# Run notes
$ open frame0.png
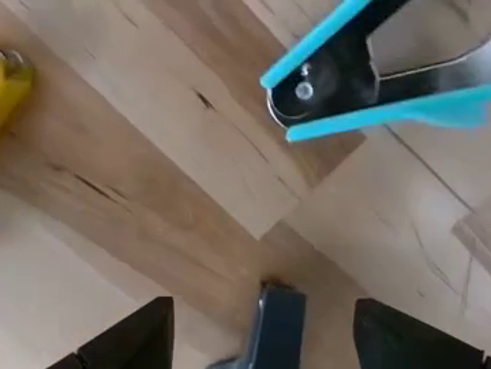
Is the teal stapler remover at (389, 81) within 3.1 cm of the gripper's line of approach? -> No.
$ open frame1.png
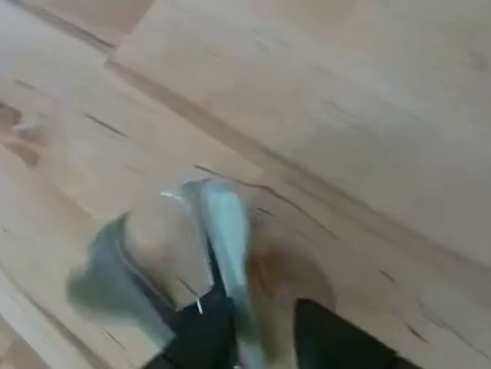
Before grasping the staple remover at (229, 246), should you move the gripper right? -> No.
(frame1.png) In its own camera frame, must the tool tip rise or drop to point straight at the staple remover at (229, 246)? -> up
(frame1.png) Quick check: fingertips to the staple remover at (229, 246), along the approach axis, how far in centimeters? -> 2.6
